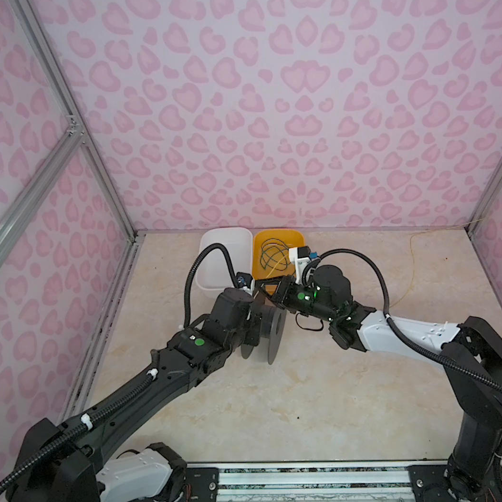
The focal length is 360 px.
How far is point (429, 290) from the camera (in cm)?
107.0
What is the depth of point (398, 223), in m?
1.25
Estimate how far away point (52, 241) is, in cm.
87.6
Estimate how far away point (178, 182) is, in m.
1.11
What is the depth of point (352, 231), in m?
1.24
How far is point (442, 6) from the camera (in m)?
0.78
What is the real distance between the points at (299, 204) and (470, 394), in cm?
81.4
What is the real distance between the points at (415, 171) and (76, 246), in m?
1.01
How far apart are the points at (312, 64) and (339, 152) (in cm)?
25.2
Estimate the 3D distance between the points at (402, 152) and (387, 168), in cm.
6.3
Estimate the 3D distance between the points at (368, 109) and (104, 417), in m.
0.90
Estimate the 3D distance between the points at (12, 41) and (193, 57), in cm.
36.7
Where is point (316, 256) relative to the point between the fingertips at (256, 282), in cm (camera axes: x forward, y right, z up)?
-2.7, 13.5, 5.9
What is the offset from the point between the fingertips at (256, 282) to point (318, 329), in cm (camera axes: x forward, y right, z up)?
-4.4, 13.7, -10.0
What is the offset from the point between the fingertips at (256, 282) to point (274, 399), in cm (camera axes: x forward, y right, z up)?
5.1, 3.9, -28.8
